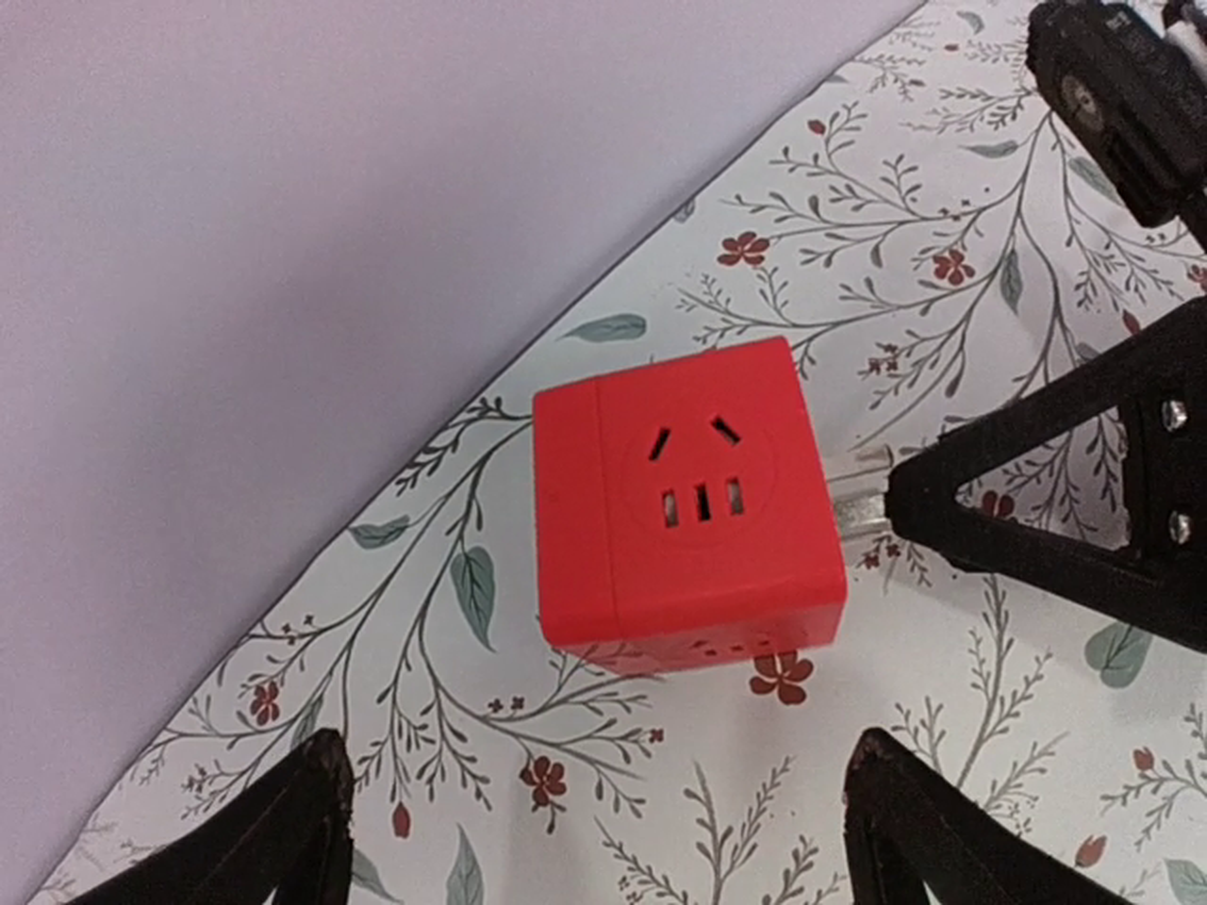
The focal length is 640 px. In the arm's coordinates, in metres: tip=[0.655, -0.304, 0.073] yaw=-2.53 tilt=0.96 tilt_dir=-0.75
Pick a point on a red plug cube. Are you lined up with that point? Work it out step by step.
Red plug cube: at (689, 551)
Spot straight below the gripper: (677, 769)
Offset right in the image: about 0.015 m
Offset up in the image: about 0.040 m
Image right, in the arm's axes = (cos(yaw), sin(yaw)) = (cos(-2.53), sin(-2.53)) = (-0.819, -0.574)
Image up, in the arm's axes = (-sin(yaw), cos(yaw)) = (0.574, -0.819)
Move = offset right * image right + offset up * image up = 0.015 * (-0.819, -0.574) + 0.040 * (0.574, -0.819) = (0.011, -0.041) m
Goal = tip + move = (0.655, -0.304) + (0.011, -0.041) = (0.666, -0.345) m
Length of the move = sqrt(0.011^2 + (-0.041)^2) = 0.042 m
Lined up (within 0.02 m)? 0.042 >= 0.02, so no
